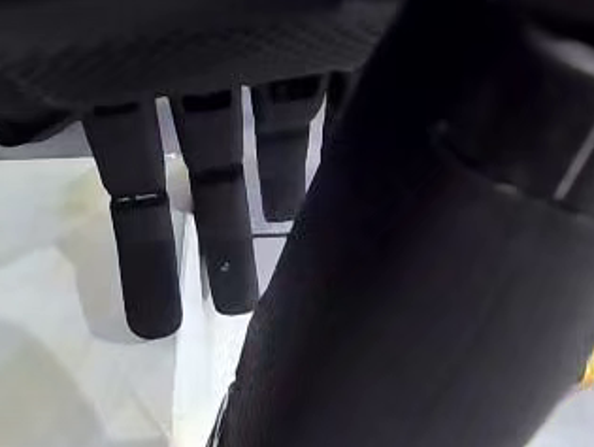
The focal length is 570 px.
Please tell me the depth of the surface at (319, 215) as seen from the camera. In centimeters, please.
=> ~5.6 cm
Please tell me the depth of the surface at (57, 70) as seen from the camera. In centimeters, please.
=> ~6.9 cm
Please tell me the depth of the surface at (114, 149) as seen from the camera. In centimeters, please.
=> ~12.5 cm
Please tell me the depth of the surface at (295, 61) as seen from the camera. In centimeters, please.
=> ~7.6 cm
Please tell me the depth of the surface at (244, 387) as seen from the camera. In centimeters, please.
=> ~6.7 cm
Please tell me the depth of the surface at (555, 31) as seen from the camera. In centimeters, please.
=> ~4.6 cm
